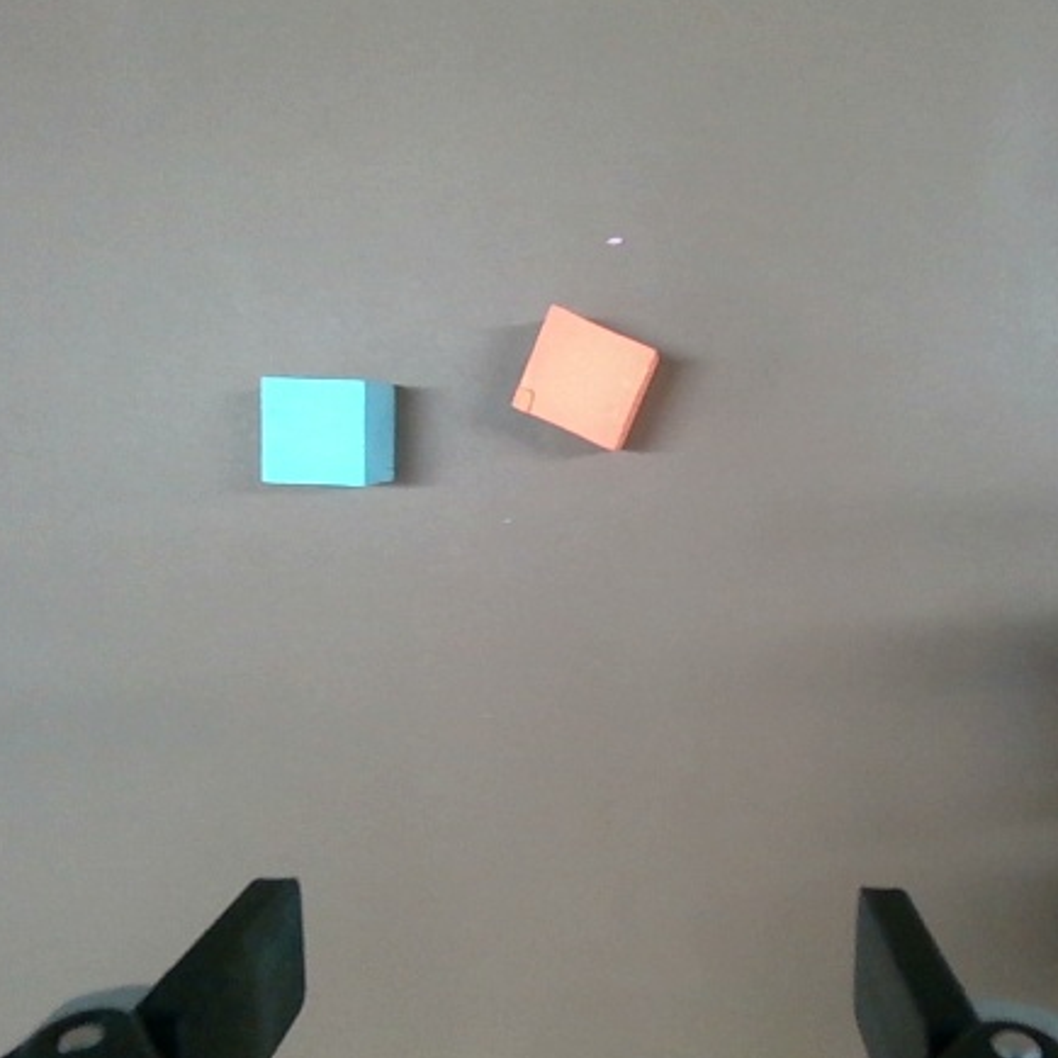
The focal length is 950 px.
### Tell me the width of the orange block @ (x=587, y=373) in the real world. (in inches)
Approximately 2.6 in

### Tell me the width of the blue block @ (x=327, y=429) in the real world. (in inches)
Approximately 2.9 in

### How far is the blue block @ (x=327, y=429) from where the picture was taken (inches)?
Approximately 20.6 in

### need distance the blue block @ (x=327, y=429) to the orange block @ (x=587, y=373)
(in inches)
Approximately 5.8 in

